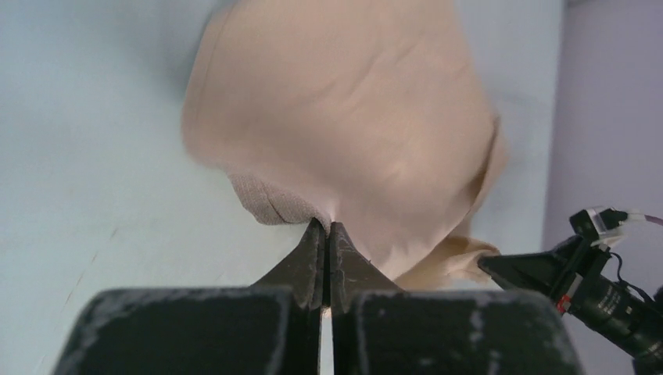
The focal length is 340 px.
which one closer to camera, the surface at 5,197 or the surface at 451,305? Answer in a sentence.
It's the surface at 451,305.
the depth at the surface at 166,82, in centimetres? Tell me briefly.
Roughly 23.7 centimeters.
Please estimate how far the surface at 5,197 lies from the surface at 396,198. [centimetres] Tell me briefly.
About 32.5 centimeters, straight-line.
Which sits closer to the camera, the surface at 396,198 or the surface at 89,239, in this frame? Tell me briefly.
The surface at 89,239, I think.
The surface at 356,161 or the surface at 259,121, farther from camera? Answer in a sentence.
The surface at 356,161 is further away.
